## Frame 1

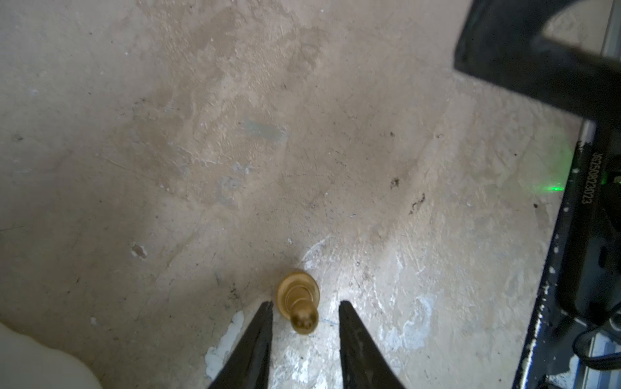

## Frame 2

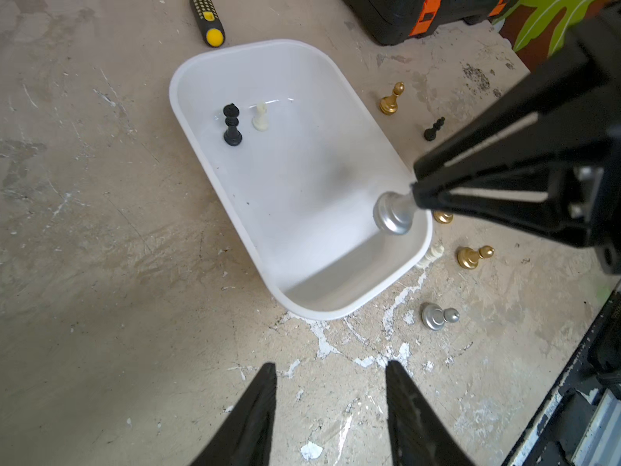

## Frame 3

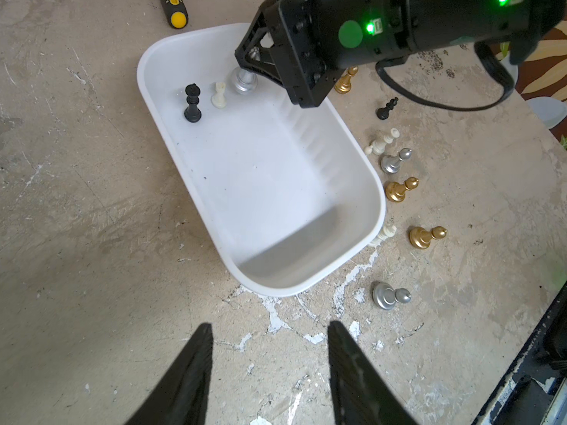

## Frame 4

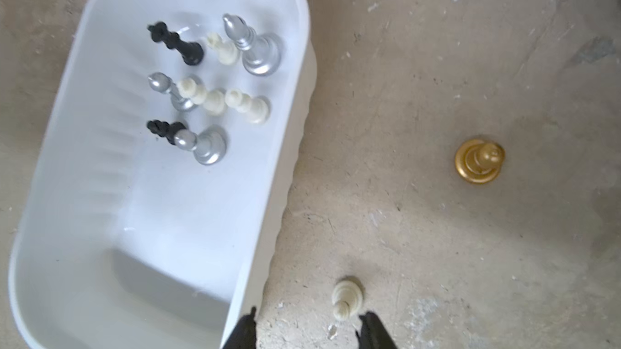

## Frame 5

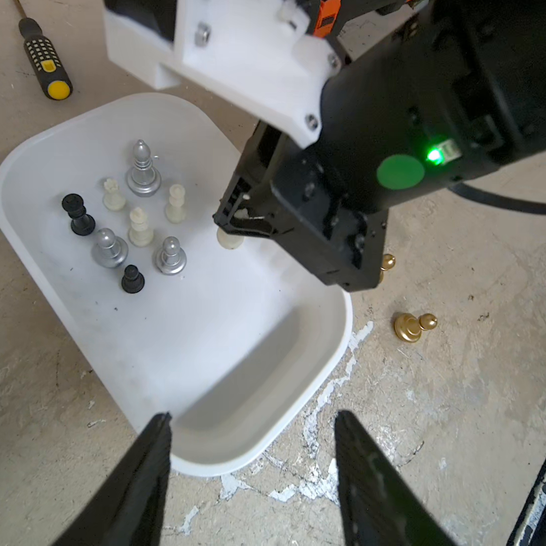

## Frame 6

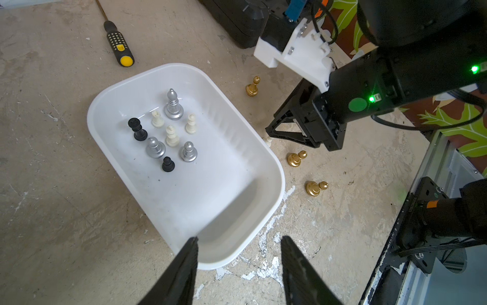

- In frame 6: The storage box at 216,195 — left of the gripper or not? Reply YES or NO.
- YES
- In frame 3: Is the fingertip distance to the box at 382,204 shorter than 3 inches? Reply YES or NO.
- NO
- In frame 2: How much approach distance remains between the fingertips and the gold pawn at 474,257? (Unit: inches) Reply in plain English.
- The gold pawn at 474,257 is 8 inches ahead.
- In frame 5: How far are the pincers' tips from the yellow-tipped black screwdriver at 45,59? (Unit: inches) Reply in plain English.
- Something like 14 inches.
